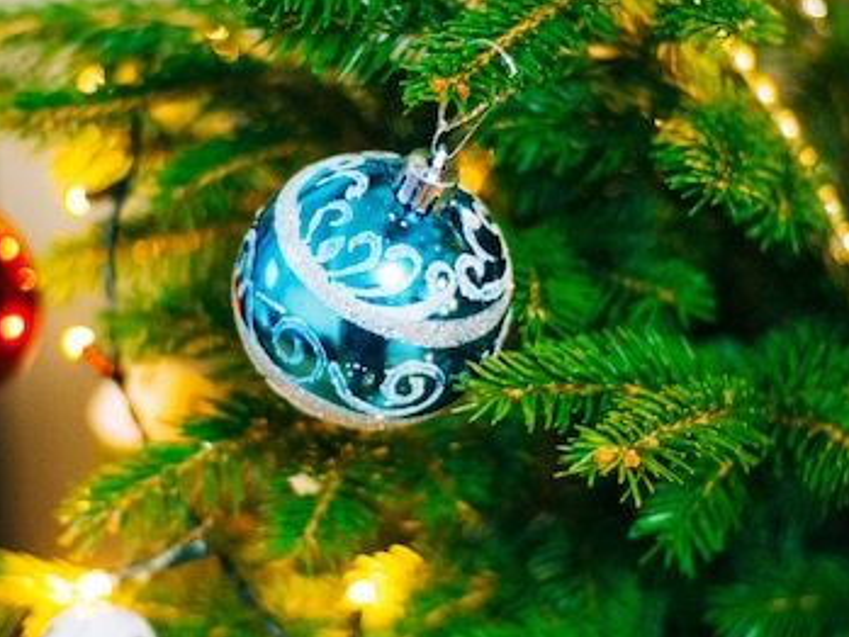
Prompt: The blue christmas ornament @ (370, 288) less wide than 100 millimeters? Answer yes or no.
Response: yes

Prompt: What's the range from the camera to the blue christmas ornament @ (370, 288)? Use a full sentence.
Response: From the lens, the blue christmas ornament @ (370, 288) is about 42 centimeters away.

